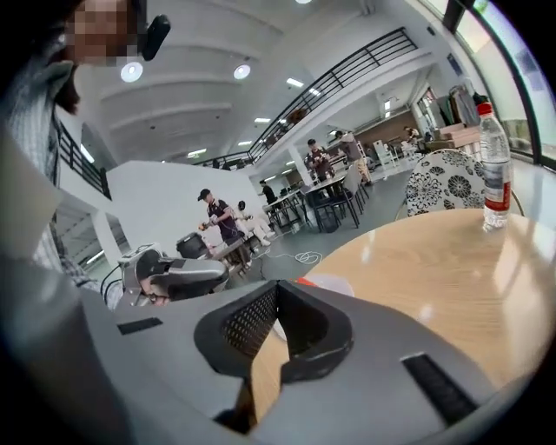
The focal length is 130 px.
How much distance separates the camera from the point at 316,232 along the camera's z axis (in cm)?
220.6

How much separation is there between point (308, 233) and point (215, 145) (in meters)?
6.279

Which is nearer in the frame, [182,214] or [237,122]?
[182,214]

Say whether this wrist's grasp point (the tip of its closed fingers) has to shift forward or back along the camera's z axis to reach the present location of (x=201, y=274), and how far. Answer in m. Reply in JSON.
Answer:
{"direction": "forward", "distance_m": 0.028}

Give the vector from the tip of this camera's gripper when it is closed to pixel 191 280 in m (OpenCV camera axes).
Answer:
(-0.096, 0.021, 0.024)

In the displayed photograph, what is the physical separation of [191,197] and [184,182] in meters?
0.501

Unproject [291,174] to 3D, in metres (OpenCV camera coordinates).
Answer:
(0.588, -1.932, 5.648)

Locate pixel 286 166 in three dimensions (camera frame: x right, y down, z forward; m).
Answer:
(0.357, -2.277, 5.596)

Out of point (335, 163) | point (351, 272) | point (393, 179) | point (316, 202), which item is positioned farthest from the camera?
point (335, 163)

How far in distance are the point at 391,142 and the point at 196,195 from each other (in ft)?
23.444

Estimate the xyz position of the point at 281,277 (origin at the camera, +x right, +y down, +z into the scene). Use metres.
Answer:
(0.034, 0.718, 1.491)

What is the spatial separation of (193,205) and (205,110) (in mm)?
3965

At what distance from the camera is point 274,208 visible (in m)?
3.689

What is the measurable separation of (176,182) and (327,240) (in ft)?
11.968

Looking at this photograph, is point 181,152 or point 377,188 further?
point 181,152

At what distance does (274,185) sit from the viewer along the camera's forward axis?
18.632 feet

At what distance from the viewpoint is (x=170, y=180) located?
2712mm

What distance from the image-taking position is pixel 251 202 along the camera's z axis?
4.061 metres

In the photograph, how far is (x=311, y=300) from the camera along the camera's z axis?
7.2cm

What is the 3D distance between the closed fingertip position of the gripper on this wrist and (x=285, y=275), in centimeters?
152.7

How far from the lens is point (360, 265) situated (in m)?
0.236

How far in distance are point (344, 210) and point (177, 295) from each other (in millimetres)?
2478

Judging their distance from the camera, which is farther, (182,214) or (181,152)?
(181,152)

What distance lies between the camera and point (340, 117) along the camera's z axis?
3314 mm

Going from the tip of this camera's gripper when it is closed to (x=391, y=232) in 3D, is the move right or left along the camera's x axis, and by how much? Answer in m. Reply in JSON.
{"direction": "right", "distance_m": 0.286}

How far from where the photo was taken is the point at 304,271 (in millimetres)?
1385

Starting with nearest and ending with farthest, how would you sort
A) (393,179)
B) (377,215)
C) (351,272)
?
(351,272)
(377,215)
(393,179)
